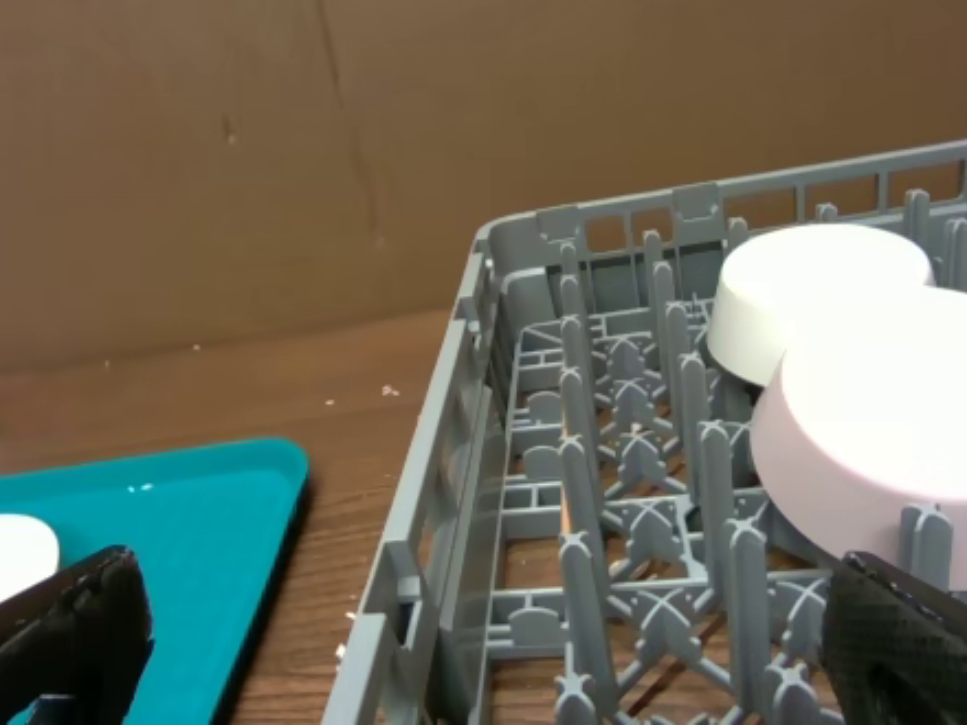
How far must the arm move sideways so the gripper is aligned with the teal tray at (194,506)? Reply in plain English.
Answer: 18.2 centimetres left, more or less.
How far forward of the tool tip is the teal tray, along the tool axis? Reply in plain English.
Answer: Around 28.3 centimetres to go.
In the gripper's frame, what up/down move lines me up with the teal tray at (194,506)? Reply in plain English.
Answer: Go 21.5 centimetres down.
